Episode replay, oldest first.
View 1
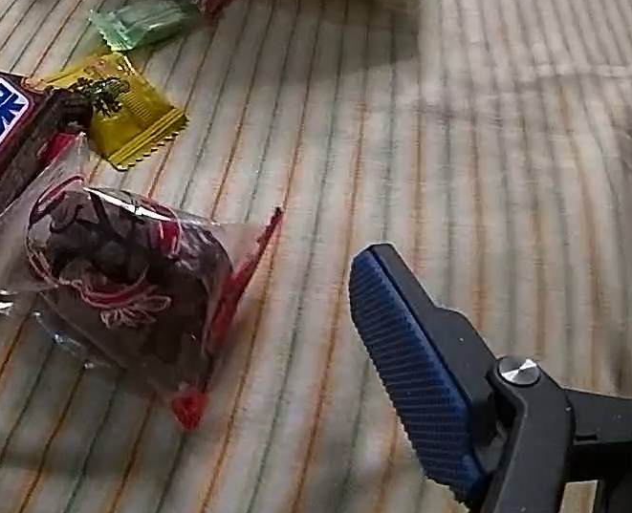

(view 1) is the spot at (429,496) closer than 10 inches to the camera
Yes

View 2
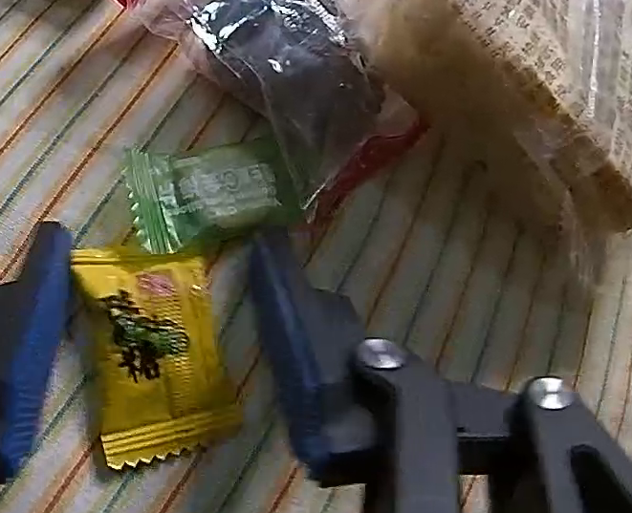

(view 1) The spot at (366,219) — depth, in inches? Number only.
6.5

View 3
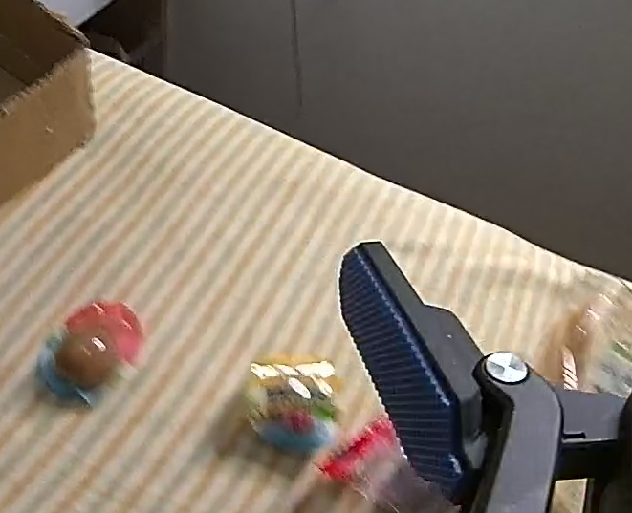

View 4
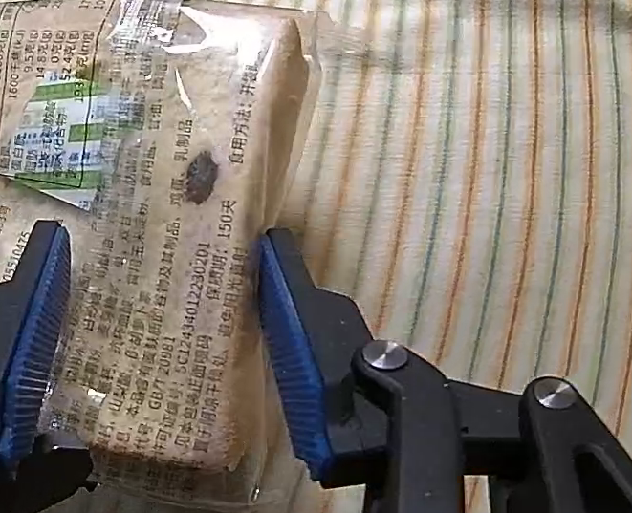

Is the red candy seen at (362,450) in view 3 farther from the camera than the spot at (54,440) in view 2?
Yes

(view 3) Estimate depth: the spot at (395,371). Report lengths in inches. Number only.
3.8

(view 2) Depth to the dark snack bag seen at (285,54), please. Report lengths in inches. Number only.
4.7

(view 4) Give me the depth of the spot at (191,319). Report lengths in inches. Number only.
4.5

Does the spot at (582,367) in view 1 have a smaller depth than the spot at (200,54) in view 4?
No

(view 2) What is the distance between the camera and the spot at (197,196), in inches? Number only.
5.0

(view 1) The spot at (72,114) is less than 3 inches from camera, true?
No

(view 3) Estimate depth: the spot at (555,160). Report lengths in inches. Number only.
25.3

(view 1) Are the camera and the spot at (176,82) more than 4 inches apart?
Yes

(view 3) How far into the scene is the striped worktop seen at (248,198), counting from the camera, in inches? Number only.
11.7

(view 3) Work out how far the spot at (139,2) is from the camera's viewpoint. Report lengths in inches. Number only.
26.8

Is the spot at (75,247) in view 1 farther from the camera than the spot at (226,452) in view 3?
No

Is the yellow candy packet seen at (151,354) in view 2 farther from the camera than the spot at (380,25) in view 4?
No

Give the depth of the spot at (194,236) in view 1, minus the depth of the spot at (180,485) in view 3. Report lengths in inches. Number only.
-3.8

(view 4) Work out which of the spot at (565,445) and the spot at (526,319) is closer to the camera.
spot at (565,445)

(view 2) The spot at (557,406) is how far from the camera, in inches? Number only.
3.2

